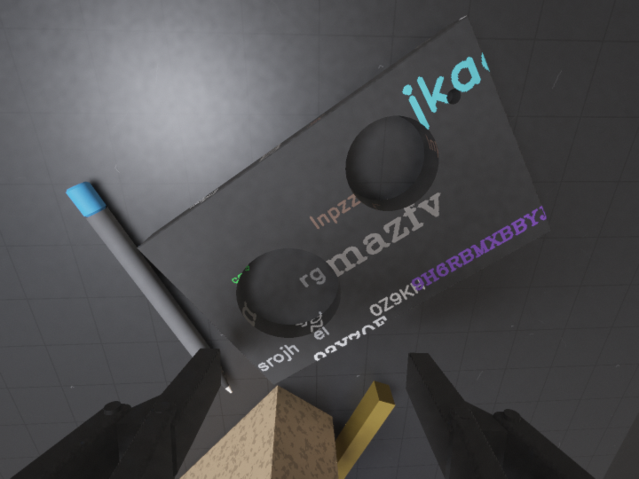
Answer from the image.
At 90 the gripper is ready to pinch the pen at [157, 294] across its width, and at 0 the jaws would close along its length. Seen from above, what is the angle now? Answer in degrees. 65
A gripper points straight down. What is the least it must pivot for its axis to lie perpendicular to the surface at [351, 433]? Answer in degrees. 89
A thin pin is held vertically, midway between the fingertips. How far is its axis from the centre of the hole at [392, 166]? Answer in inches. 3.6
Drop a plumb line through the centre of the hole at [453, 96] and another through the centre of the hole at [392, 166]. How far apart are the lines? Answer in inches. 1.3
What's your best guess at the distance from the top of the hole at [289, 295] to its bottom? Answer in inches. 0.4
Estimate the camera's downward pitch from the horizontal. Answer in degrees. 67
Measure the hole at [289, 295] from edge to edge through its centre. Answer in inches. 1.9
